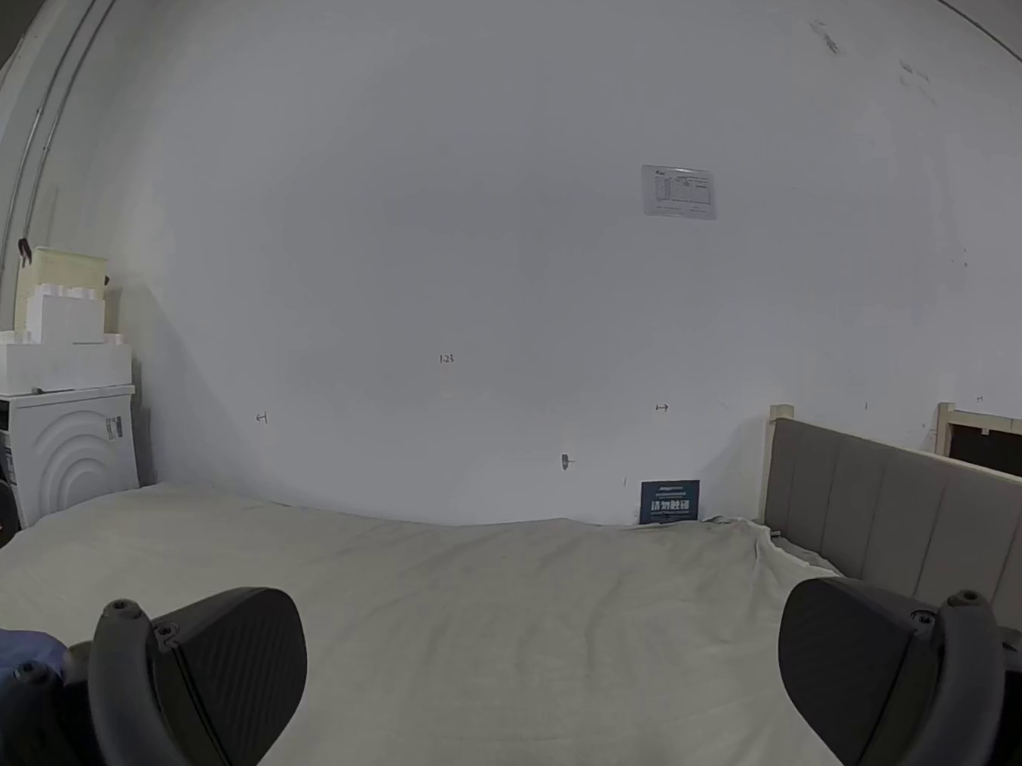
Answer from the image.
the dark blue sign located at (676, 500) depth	47 inches.
